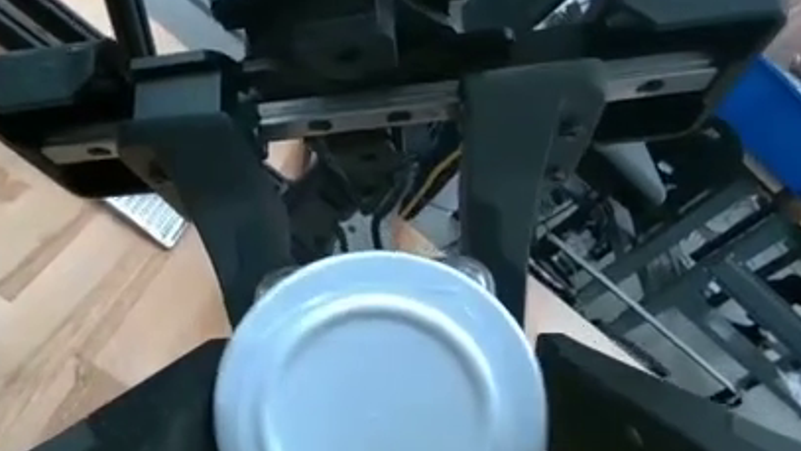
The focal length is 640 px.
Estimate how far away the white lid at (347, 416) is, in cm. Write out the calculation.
True span ≈ 4.5 cm
Endpoints: (215, 416), (544, 416)
Apparent span = 544 - 215 = 329 px
Depth = focal length * true span / apparent span = 640 * 4.5 / 329 = 8.8 cm
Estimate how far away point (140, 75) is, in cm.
15.0
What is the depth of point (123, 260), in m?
0.437
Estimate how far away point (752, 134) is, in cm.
222.0
